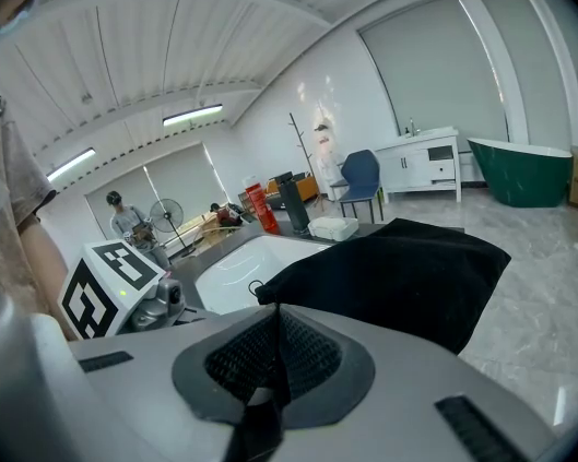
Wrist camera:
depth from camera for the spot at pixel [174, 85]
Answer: The depth is 1747 millimetres.
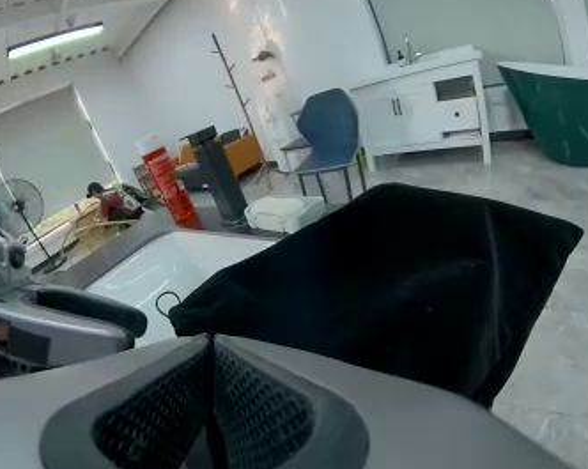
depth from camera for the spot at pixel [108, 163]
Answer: The depth is 3922 millimetres.
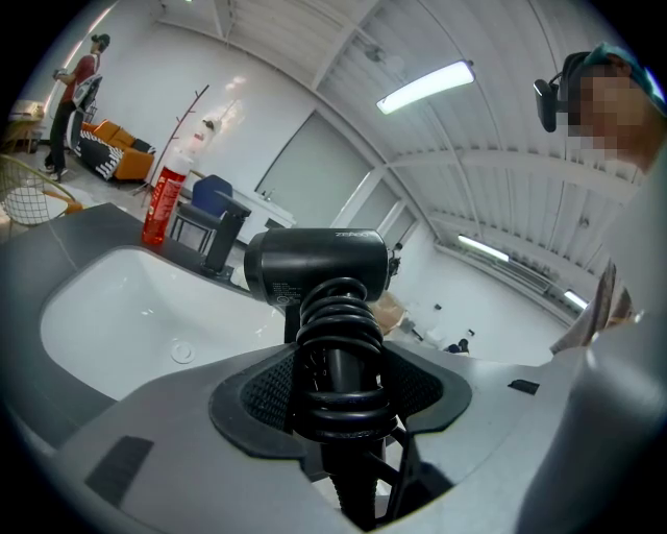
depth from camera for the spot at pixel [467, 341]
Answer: The depth is 2416 millimetres.
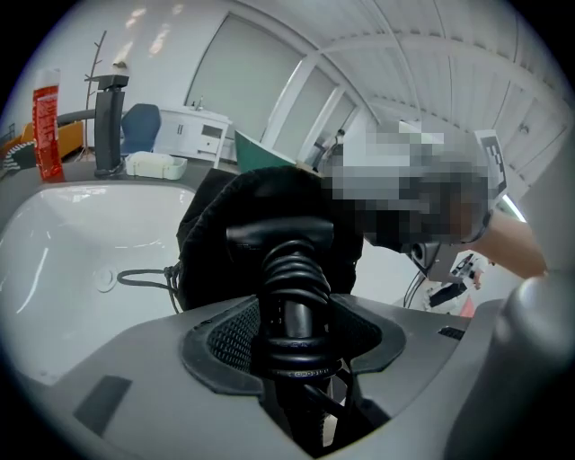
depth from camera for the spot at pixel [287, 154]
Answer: The depth is 3024 millimetres.
